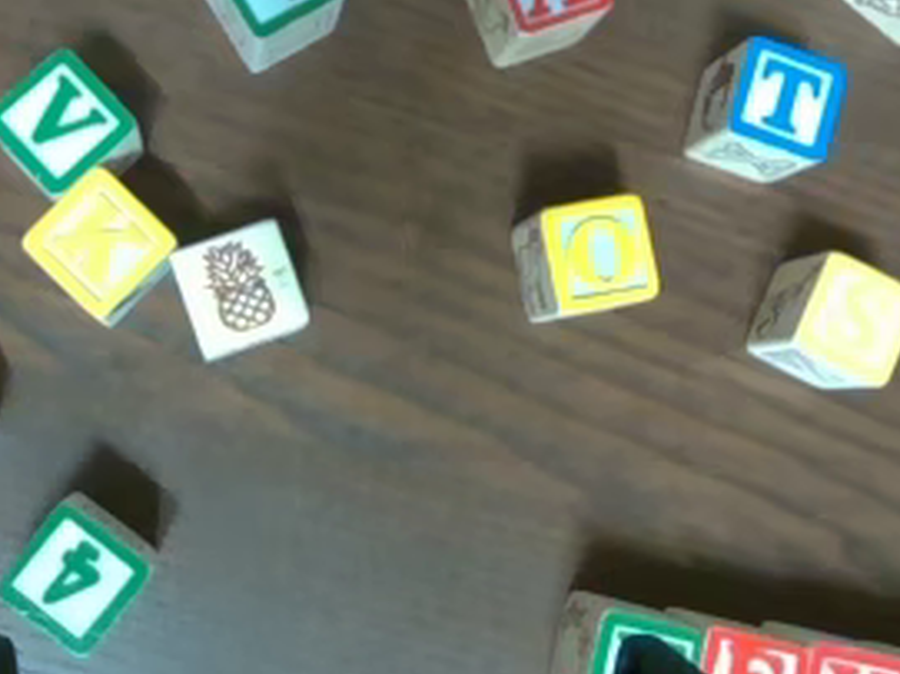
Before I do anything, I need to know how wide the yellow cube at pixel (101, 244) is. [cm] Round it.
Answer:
3 cm
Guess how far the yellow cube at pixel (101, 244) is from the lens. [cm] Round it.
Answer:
29 cm
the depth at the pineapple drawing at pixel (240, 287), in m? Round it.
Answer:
0.29 m
